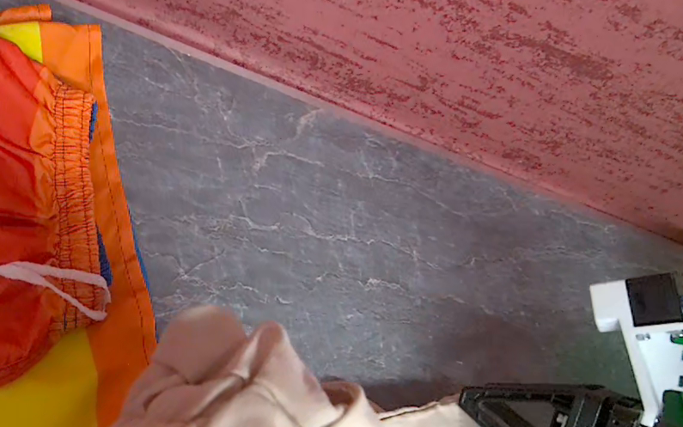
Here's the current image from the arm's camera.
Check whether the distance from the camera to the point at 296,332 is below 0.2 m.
no
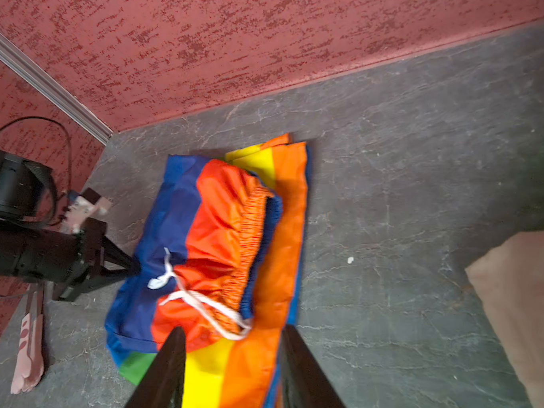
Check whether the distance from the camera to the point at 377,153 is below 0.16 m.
no
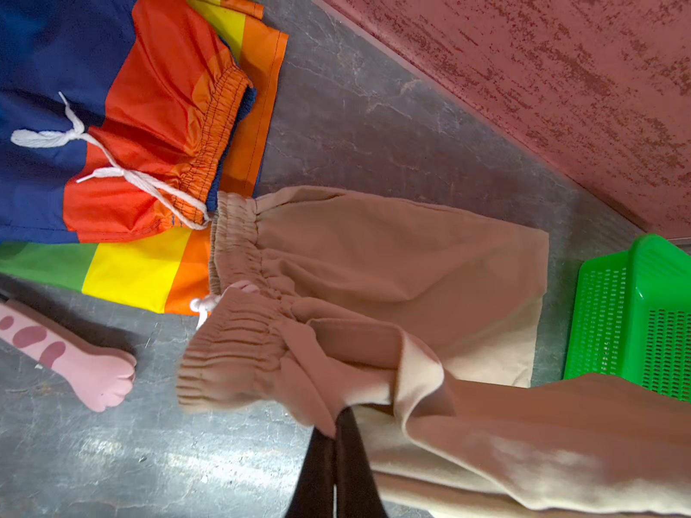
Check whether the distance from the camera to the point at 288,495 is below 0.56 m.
yes
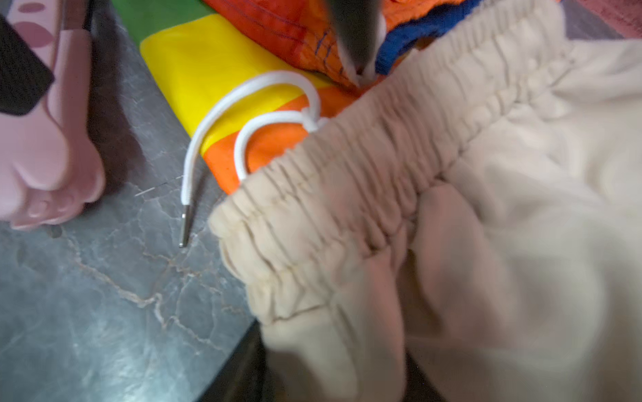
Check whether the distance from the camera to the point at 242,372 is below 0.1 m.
yes
